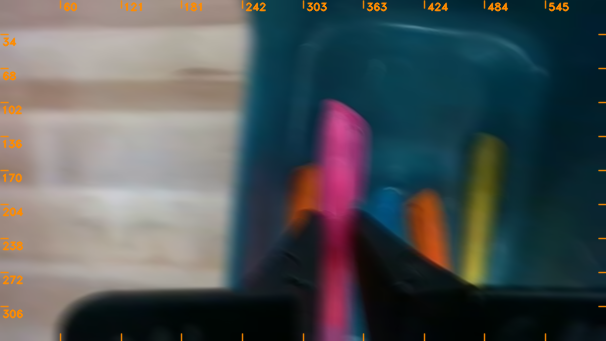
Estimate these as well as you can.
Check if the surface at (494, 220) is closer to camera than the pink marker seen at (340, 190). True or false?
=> False
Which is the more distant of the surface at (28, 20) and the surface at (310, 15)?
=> The surface at (28, 20).
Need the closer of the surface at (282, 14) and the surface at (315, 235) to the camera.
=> The surface at (315, 235), by the look of it.
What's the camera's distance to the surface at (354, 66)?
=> The camera is 15.2 cm from the surface at (354, 66).
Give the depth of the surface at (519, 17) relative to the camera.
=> Looks like 13.5 cm.
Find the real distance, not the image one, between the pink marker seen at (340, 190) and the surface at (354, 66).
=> It's about 7.8 cm.
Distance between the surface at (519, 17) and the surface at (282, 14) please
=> Around 10.5 cm.
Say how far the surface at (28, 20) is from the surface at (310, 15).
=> ~15.8 cm
